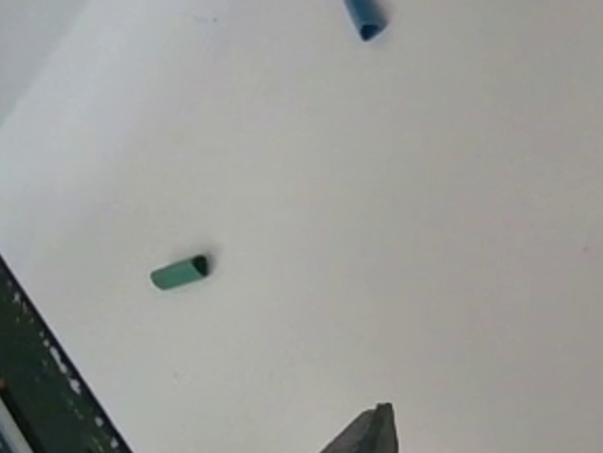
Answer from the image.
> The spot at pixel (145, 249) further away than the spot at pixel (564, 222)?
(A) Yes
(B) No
A
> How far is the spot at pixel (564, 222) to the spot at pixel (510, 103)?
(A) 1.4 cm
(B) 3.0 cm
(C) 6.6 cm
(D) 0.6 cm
C
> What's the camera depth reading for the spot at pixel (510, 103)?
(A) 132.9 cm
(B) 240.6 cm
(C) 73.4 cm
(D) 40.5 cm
D
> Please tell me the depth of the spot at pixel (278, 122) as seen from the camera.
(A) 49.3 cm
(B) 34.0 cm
A
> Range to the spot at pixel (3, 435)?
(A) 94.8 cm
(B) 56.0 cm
B
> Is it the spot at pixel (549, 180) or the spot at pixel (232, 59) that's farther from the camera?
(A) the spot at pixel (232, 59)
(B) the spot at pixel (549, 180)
A
